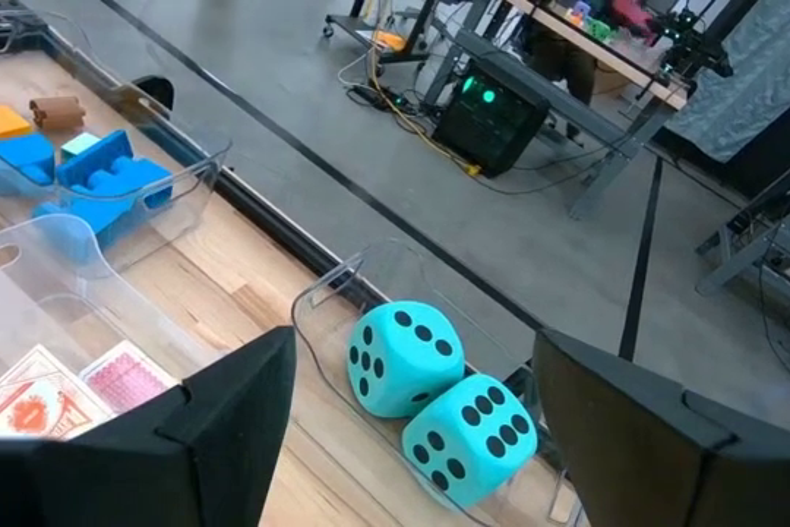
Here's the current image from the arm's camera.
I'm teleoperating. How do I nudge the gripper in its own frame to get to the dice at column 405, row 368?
18 mm right, 162 mm down and 242 mm forward

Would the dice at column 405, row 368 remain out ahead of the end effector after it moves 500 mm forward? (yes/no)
No

